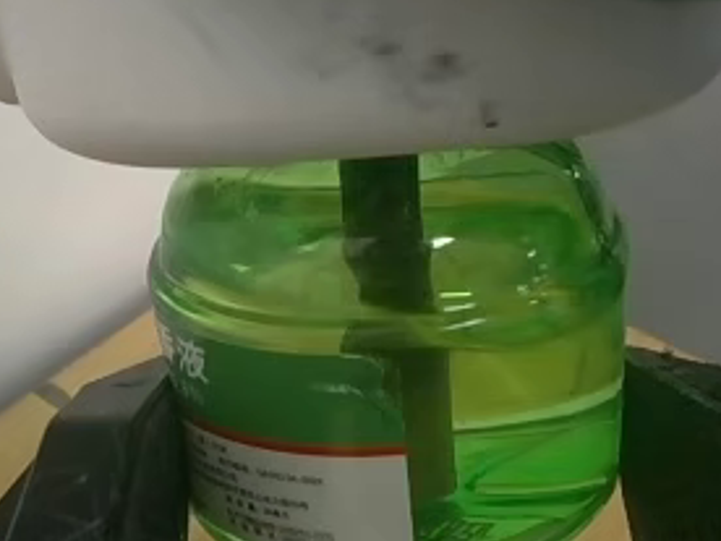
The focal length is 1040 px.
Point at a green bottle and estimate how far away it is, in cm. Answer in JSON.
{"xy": [398, 330], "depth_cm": 7.5}
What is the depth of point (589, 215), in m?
0.08
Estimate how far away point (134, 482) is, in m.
0.07
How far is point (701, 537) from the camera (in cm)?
7.5
